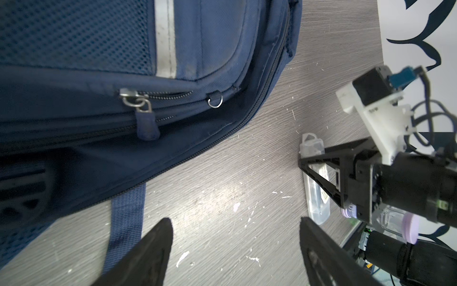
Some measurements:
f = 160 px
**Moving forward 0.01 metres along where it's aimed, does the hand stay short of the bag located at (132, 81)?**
Yes

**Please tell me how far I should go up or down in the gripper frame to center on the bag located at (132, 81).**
In the tool frame, the vertical correction needed to align with the bag located at (132, 81) is 0.074 metres up.

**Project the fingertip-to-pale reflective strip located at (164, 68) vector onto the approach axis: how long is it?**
Estimated 0.041 metres.

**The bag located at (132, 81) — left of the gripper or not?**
Yes

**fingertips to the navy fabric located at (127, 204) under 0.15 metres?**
Yes

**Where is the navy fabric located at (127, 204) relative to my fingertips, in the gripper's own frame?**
Move 0.093 metres left, 0.026 metres down and 0.042 metres forward.

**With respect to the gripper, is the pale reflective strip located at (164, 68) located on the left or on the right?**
That's left.

